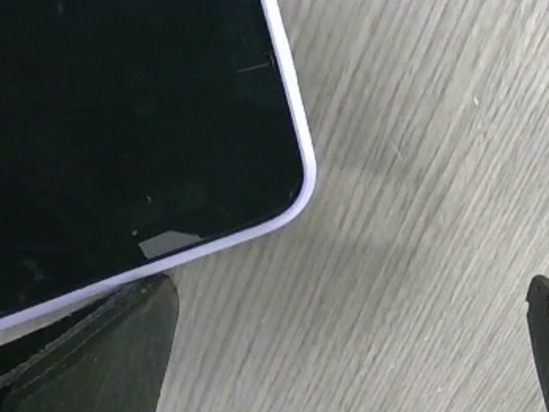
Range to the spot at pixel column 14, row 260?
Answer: 139 mm
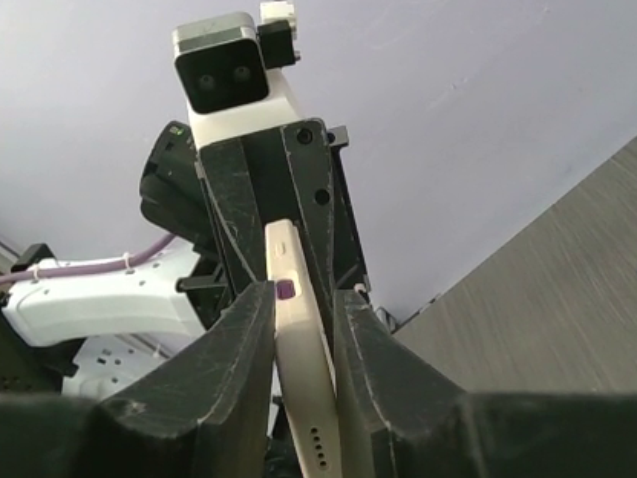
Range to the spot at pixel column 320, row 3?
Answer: 676 mm
